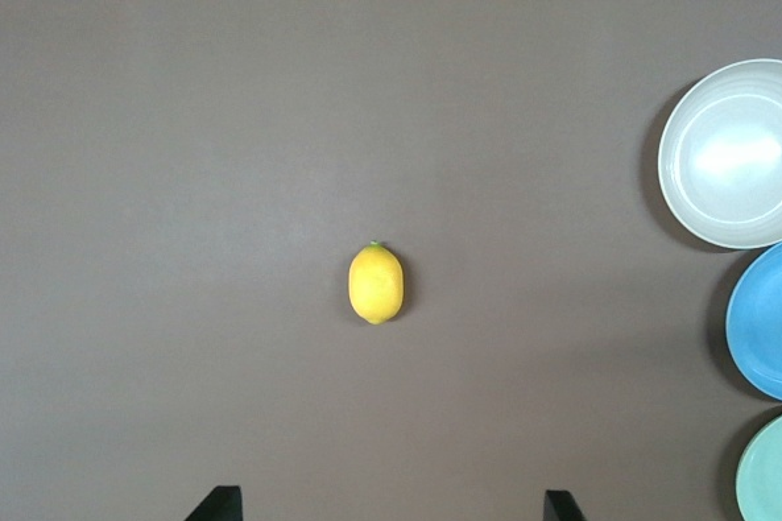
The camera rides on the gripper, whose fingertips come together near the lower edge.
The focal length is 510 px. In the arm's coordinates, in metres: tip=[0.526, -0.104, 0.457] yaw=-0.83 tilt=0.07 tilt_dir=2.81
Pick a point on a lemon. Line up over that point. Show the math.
Lemon: pixel (376, 280)
Going straight down, the gripper lands at: (442, 326)
Error right in the image ≈ -0.069 m
Error up in the image ≈ 0.059 m
Image right, in the arm's axes = (cos(yaw), sin(yaw)) = (cos(-0.83), sin(-0.83)) = (0.675, -0.738)
Image up, in the arm's axes = (-sin(yaw), cos(yaw)) = (0.738, 0.675)
Move = error right × image right + error up × image up = -0.069 × (0.675, -0.738) + 0.059 × (0.738, 0.675) = (-0.003, 0.091) m
New position = tip + move = (0.526, -0.104) + (-0.003, 0.091) = (0.523, -0.013) m
Length of the move = √((-0.003)² + 0.091²) = 0.091 m
Already lined up (within 0.02 m)? 0.091 ≥ 0.02, so no
